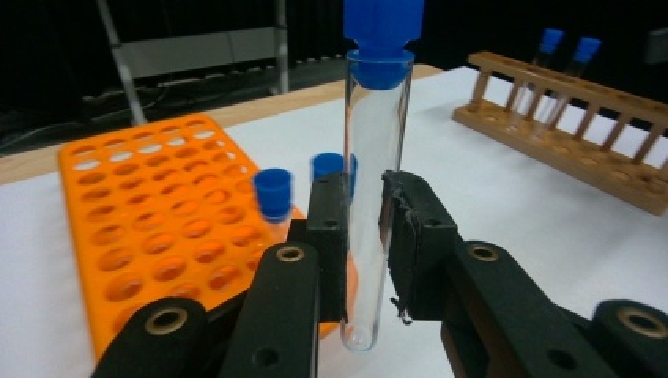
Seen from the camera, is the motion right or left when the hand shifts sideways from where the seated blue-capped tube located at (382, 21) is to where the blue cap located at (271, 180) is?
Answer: Left
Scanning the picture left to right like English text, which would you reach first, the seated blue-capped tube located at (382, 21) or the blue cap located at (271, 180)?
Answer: The blue cap
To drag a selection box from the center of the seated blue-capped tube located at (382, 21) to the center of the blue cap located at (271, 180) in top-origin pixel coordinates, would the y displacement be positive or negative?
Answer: Positive
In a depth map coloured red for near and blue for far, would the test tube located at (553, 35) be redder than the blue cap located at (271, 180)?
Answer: No
